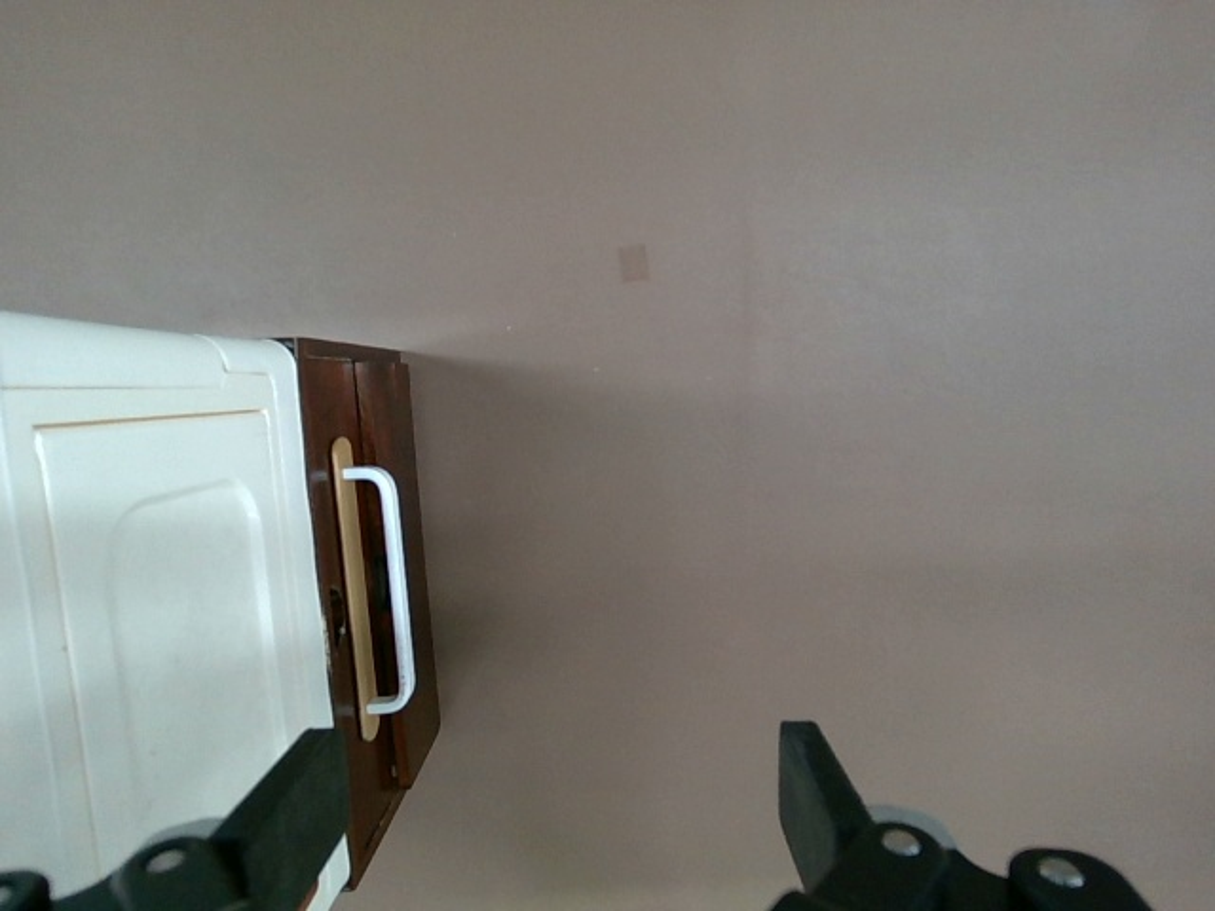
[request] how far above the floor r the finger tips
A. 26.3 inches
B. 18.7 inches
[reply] B
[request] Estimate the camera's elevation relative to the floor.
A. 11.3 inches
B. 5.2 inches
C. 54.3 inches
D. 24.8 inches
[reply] D
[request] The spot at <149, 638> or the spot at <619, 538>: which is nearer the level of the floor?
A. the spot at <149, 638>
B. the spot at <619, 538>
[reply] B
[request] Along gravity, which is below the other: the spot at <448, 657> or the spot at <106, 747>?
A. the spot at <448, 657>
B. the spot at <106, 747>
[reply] A
